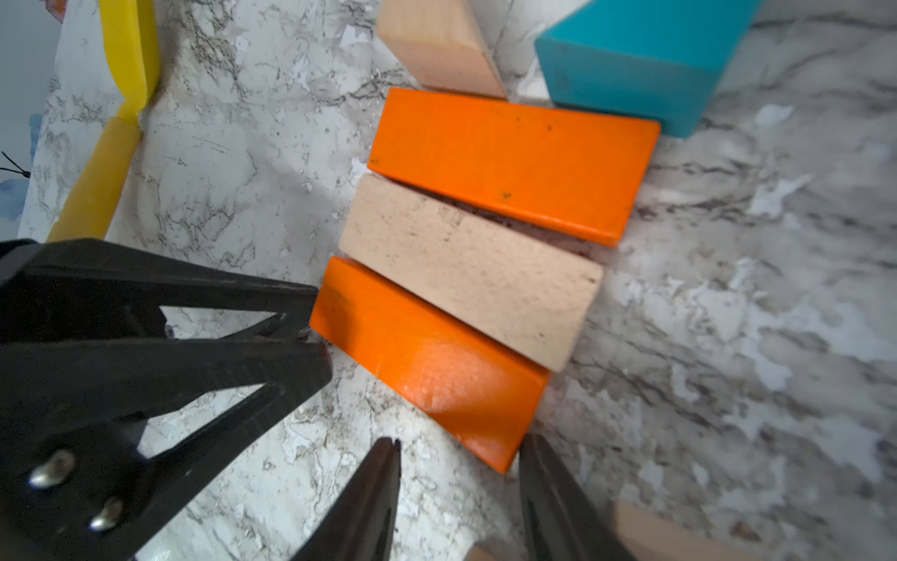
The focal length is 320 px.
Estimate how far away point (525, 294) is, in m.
0.085
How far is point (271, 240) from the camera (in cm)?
15.2
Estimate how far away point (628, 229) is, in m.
0.087
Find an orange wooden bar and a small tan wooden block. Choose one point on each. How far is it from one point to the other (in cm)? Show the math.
Orange wooden bar: at (462, 377), depth ≈ 9.0 cm
Small tan wooden block: at (512, 285), depth ≈ 8.6 cm
Difference in the image plane ≈ 2.8 cm
Depth difference = 9.0 − 8.6 = 0.4 cm
Straight-line distance = √(difference in the image plane² + depth difference²) = √(2.8² + 0.4²) = 2.8 cm
